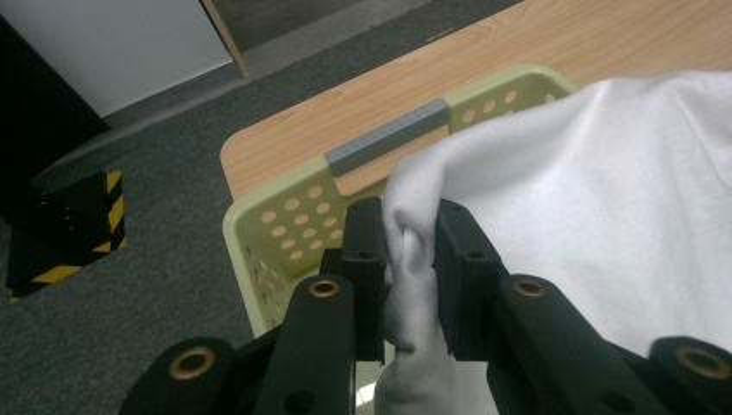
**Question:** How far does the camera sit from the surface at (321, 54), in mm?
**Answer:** The depth is 1391 mm.

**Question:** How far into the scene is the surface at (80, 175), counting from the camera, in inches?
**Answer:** It's about 49.4 in away.

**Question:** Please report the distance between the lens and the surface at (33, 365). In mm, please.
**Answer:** Its depth is about 925 mm.

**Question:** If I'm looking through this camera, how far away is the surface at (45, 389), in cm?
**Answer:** Its depth is about 88.8 cm.

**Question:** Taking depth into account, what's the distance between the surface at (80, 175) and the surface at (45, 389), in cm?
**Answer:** About 68.6 cm.

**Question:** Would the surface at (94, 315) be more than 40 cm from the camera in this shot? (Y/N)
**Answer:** Y

